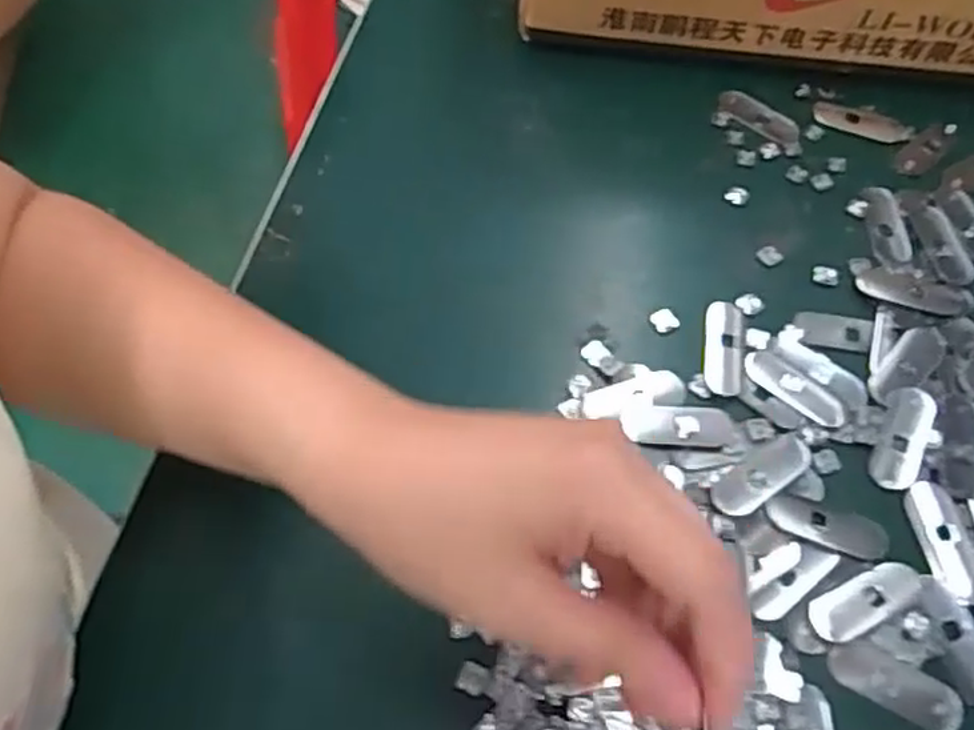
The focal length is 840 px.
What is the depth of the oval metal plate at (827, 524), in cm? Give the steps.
Endpoints: (766, 507), (888, 548)
True span ≈ 5.4 cm
Span in pixels = √((888 - 766)² + (548 - 507)²) = 129 px
Distance = focal length · true span / span in pixels = 840 · 5.4 / 129 = 35.2 cm
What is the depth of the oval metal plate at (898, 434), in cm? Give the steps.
Endpoints: (918, 388), (890, 491)
True span ≈ 4.9 cm
Span in pixels = √((918 - 890)² + (491 - 388)²) = 107 px
Distance = focal length · true span / span in pixels = 840 · 4.9 / 107 = 38.5 cm
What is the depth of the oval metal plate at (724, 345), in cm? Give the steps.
Endpoints: (725, 302), (721, 398)
True span ≈ 4.6 cm
Span in pixels = √((725 - 721)² + (398 - 302)²) = 96 px
Distance = focal length · true span / span in pixels = 840 · 4.6 / 96 = 40.2 cm
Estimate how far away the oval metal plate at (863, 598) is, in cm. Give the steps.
Endpoints: (815, 635), (918, 574)
True span ≈ 4.8 cm
Span in pixels = √((918 - 815)² + (635 - 574)²) = 120 px
Distance = focal length · true span / span in pixels = 840 · 4.8 / 120 = 33.6 cm
